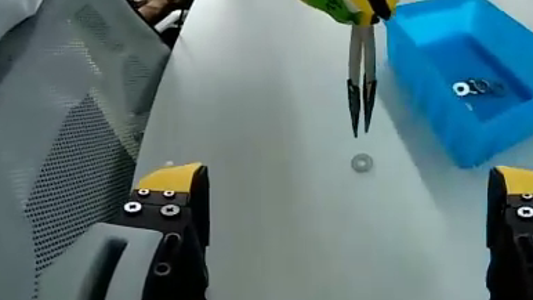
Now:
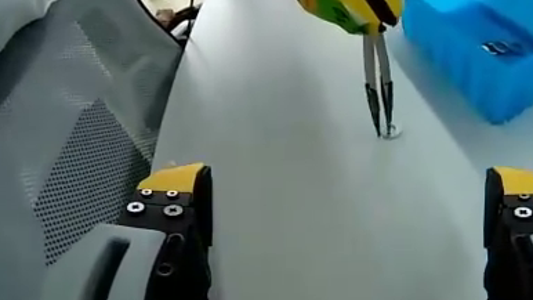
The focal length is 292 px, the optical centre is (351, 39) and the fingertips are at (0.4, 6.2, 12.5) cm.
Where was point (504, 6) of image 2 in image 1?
[491, 42]
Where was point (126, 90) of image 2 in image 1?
[114, 88]
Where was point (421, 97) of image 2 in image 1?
[396, 130]
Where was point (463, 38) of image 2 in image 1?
[444, 75]
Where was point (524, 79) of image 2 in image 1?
[497, 128]
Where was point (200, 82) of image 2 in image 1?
[186, 82]
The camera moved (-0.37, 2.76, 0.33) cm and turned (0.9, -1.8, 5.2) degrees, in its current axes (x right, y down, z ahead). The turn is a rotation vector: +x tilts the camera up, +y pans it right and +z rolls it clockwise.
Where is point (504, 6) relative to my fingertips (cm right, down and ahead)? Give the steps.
Match in image 1: (491, 42)
Lens distortion: too large to triangulate
Estimated depth ≈ 28.1 cm
Right of the camera ≈ 16.4 cm
Down from the camera ≈ -3.6 cm
From the fingertips = (right, down, depth) − fingertips = (16.4, -3.6, 28.1) − (0.4, 6.2, 12.5) = (16.0, -9.8, 15.6) cm
Between the fingers? no
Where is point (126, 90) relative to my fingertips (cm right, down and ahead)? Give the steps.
Match in image 1: (114, 88)
Lens distortion: too large to triangulate
Estimated depth ≈ 23.7 cm
Right of the camera ≈ -23.6 cm
Down from the camera ≈ 5.4 cm
From the fingertips = (right, down, depth) − fingertips = (-23.6, 5.4, 23.7) − (0.4, 6.2, 12.5) = (-24.0, -0.8, 11.2) cm
Between the fingers? no
